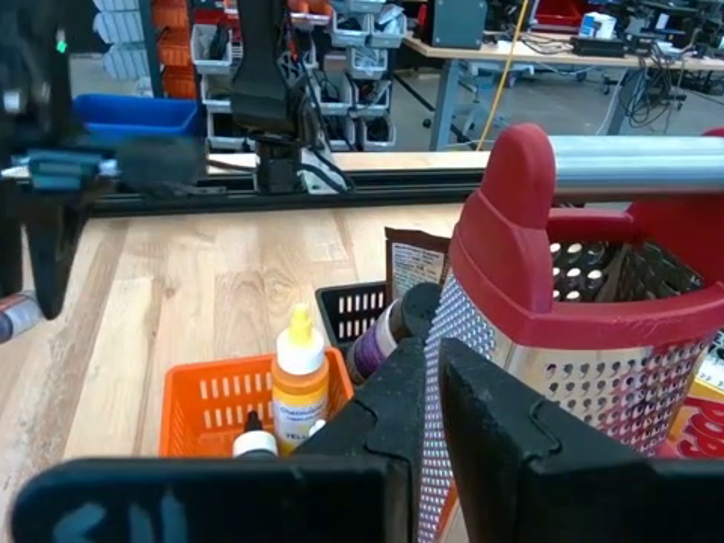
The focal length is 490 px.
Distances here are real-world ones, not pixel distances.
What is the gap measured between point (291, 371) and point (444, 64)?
2291 mm

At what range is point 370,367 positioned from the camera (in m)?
0.334

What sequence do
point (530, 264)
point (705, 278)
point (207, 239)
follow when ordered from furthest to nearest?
point (207, 239) → point (705, 278) → point (530, 264)

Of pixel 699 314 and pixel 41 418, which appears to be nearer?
pixel 699 314

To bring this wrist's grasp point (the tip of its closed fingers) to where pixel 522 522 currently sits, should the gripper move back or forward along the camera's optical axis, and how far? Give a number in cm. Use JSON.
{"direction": "back", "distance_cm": 5.1}

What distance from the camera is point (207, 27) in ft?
6.590

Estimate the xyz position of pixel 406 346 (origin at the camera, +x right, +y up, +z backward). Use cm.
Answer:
(0.9, -1.5, -10.0)

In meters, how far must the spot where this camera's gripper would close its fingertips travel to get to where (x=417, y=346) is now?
0.010

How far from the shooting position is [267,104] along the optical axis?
52.3 centimetres

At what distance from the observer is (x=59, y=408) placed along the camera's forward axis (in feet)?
1.151

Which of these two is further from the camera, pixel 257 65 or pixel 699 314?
pixel 257 65

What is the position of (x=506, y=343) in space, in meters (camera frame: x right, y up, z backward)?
(0.056, -0.028, -0.186)

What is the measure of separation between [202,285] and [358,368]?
0.676 ft

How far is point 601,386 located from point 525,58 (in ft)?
7.287

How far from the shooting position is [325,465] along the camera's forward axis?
3.5 centimetres

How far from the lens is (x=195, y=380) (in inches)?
12.53

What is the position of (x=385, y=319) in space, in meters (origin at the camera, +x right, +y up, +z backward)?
(0.016, -0.031, -0.316)

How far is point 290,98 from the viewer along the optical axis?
0.524 meters

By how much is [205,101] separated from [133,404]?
6.313 feet

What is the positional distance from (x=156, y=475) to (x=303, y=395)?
0.260m

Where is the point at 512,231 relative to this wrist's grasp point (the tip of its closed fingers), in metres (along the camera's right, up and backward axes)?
(0.039, 0.034, -0.065)

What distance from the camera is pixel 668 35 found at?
104.82 inches

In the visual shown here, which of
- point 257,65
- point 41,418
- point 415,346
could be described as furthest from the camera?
point 257,65

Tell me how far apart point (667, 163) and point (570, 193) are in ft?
0.145

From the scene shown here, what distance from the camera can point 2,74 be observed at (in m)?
0.197

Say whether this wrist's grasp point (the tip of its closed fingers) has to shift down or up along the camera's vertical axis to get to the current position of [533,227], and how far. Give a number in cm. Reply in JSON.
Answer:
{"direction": "up", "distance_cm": 3.5}

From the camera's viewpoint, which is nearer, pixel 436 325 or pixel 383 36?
pixel 436 325
